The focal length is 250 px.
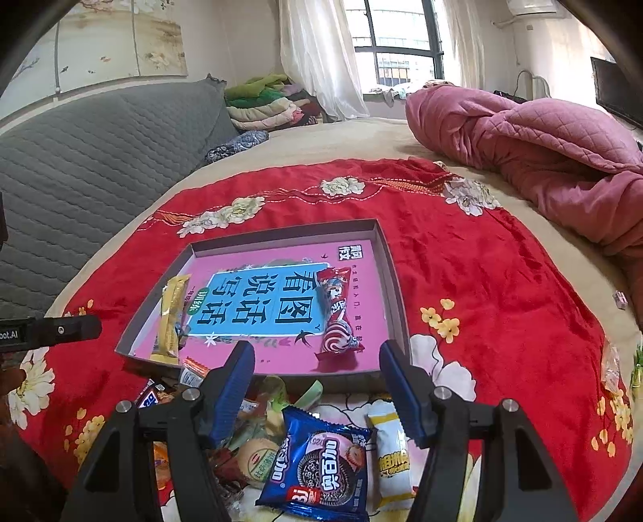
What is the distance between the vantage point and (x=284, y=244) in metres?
0.36

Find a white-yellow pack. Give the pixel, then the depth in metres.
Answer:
(394,458), 0.121 metres

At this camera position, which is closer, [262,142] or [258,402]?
[258,402]

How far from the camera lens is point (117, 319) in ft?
0.97

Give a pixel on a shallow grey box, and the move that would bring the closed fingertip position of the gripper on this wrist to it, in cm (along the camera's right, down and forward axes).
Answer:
[389, 277], offset (7.3, -4.0, 12.2)

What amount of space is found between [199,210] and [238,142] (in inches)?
35.11

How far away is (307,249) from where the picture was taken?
1.137ft

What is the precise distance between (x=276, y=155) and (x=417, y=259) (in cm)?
81.4

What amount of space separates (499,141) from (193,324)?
0.77 m

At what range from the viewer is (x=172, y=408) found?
0.06 metres

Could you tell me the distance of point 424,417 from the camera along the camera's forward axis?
0.215ft

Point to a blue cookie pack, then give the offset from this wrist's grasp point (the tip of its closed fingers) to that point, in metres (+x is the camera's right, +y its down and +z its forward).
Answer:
(322, 465), offset (0.001, 0.074, -0.012)

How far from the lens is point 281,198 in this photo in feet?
1.63

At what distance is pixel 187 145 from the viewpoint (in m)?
1.01

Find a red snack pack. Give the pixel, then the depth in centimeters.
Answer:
(338, 317), 20.7 centimeters

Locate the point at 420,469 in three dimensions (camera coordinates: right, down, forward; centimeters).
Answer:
(6.9, 12.7, 12.0)

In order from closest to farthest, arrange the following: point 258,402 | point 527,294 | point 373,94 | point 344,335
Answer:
1. point 258,402
2. point 344,335
3. point 527,294
4. point 373,94

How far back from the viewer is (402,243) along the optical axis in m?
0.32

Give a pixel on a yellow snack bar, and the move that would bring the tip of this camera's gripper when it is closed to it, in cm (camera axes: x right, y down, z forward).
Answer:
(171,317), offset (-16.4, 0.4, 10.7)

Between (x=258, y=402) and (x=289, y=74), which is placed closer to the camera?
(x=258, y=402)

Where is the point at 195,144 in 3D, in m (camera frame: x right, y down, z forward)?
(-0.674, -0.747, 1.072)

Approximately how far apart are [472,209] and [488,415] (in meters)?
0.44

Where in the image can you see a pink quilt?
[534, 143]
